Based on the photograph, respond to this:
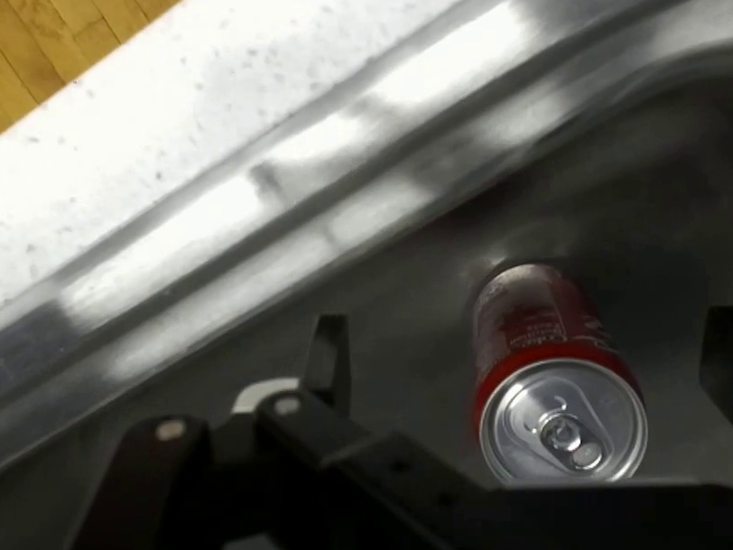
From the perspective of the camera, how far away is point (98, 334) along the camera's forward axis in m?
0.182

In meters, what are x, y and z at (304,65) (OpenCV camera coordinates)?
(-0.014, -0.049, 0.155)

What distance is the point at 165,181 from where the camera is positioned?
0.166 metres

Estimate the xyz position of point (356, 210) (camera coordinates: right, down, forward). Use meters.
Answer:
(-0.003, -0.017, 0.173)

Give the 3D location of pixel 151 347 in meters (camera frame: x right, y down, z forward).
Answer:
(-0.061, 0.021, 0.192)

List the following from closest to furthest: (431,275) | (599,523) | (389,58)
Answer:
(599,523)
(389,58)
(431,275)

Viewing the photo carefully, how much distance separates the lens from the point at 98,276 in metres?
0.175

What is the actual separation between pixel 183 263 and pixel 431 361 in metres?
0.147

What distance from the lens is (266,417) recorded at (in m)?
0.115

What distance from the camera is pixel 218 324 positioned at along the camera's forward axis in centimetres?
19.2

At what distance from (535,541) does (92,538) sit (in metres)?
0.057

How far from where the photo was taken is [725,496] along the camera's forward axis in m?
0.093

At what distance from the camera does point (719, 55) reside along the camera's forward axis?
15.1cm

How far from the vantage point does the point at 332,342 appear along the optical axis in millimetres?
142

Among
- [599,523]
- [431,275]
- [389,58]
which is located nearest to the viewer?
[599,523]

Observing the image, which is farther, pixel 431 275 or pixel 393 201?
pixel 431 275

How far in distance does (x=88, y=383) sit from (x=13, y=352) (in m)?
0.021

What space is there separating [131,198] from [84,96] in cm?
2.6

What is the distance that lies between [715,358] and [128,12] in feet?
3.448

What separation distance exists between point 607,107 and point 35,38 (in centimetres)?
109.1

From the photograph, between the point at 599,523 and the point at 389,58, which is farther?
the point at 389,58

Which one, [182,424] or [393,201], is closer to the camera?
[182,424]

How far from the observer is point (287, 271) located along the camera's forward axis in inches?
7.18
